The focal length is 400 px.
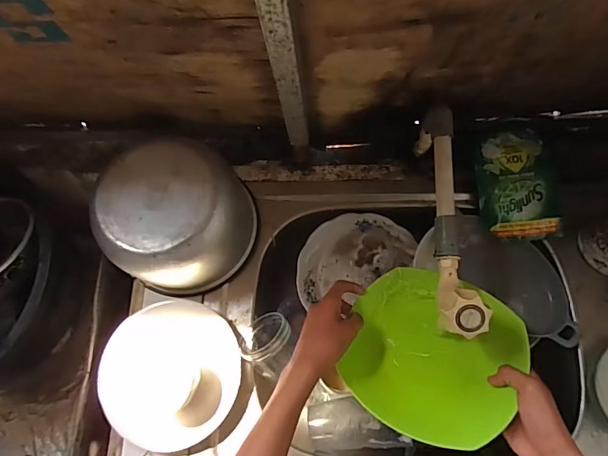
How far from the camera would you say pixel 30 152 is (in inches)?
29.27

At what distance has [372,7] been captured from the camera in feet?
1.32

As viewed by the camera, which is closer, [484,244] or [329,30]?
[329,30]

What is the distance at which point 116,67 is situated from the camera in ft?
1.72

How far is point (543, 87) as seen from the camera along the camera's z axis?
0.57m

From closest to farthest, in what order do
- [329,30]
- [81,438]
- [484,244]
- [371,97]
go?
[329,30] < [371,97] < [484,244] < [81,438]

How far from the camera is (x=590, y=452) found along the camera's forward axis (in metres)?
0.53

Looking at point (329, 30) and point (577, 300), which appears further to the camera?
point (577, 300)

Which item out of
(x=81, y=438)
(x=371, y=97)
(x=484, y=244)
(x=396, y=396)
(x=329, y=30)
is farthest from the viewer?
(x=81, y=438)

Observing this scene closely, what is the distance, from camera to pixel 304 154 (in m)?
0.69

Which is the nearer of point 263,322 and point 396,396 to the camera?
point 396,396

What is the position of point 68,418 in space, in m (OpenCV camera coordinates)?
(-0.437, 0.353, 0.737)

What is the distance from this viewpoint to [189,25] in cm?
44.3

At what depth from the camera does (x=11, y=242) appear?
0.63m

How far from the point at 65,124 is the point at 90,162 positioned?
81mm

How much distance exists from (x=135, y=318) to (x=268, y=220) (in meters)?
0.25

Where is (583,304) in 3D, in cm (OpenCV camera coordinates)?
(41.3, 11.3, 59.1)

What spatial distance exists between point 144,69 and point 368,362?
492mm

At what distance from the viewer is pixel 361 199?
672 millimetres

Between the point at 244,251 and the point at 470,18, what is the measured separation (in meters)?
0.42

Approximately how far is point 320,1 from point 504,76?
0.943 feet

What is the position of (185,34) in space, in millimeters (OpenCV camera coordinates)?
(-137, -224, 459)

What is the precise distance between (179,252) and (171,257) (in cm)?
1.4
